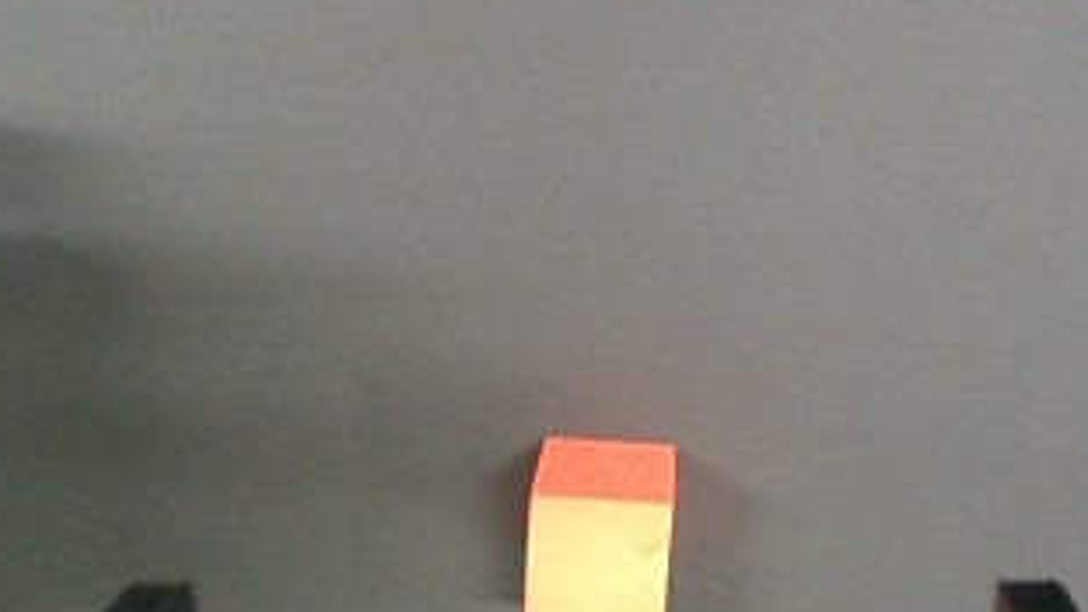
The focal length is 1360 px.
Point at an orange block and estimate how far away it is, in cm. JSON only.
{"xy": [606, 533], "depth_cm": 57.1}
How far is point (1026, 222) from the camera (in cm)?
60.2
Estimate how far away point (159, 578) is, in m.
0.644
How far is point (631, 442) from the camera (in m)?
0.625
